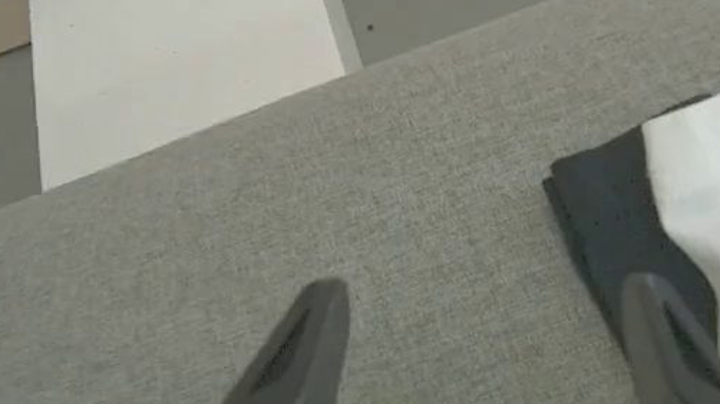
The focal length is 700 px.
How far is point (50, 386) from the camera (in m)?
0.18
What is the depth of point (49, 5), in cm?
54.1
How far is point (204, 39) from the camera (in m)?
0.50
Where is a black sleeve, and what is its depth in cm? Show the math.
Position in the image: (601, 202)
Opposite edges: (580, 274), (667, 235)
Size in the image = sqrt((667 - 580)^2 + (274 - 235)^2) = 95 px
Physical size: about 2.2 cm
Distance = focal length * physical size / size in the image = 700 * 2.2 / 95 = 16.2 cm
